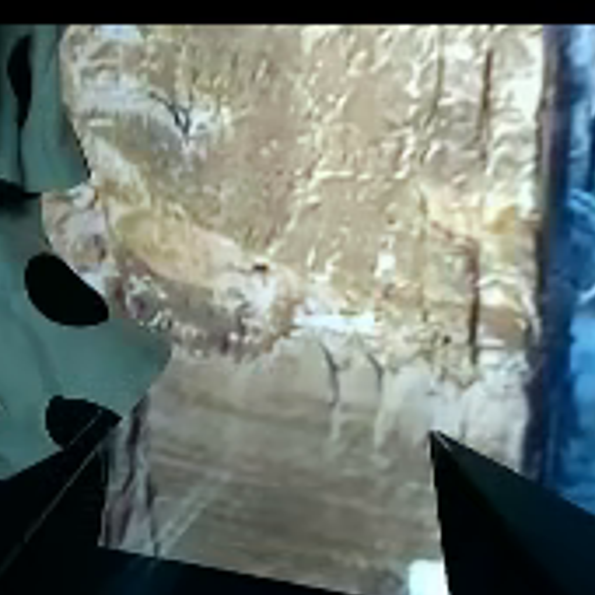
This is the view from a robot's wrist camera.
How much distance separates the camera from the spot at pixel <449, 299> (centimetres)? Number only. 23.2
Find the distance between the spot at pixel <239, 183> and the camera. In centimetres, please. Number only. 24.4
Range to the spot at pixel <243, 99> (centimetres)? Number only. 23.9
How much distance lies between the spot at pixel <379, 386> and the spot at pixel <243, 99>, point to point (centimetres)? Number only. 9.4
